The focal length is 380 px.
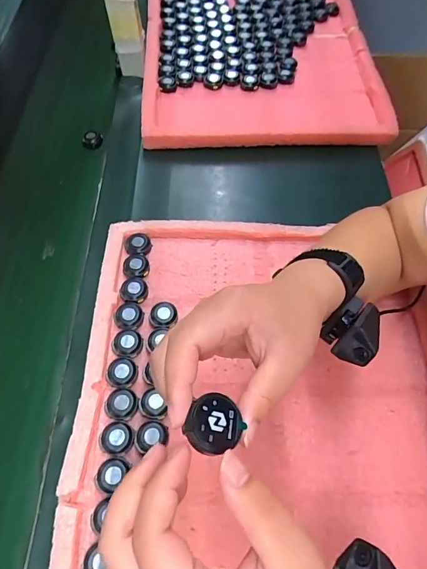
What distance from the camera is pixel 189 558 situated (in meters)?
0.161

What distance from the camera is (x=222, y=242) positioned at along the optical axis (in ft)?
1.551

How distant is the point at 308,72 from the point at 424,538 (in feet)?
2.150

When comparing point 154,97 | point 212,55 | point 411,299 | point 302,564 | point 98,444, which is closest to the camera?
point 302,564

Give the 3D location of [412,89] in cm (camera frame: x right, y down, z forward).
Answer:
(47.7, -46.8, 90.8)

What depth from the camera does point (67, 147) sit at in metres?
0.591

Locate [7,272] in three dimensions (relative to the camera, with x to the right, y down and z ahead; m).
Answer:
(-0.260, -0.015, 0.480)

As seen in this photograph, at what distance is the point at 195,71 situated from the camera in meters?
0.628

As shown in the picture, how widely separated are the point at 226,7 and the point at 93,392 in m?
0.764

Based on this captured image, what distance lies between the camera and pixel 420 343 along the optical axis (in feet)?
1.368

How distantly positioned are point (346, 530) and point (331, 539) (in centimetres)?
1.5

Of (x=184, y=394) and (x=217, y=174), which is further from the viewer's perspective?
(x=217, y=174)

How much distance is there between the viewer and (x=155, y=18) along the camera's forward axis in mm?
698

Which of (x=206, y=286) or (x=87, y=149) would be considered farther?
(x=87, y=149)

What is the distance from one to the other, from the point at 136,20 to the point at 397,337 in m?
0.585

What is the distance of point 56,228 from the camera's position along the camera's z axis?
0.514m

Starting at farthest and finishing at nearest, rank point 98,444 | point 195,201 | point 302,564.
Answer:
point 195,201
point 98,444
point 302,564

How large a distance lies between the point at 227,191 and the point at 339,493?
380mm

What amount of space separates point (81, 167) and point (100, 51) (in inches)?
7.56

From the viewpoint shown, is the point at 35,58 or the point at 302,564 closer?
the point at 302,564

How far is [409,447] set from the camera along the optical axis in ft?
1.208

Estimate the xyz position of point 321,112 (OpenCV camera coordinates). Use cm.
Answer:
(17.8, -28.5, 62.7)

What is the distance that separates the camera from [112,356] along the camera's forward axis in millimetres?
396
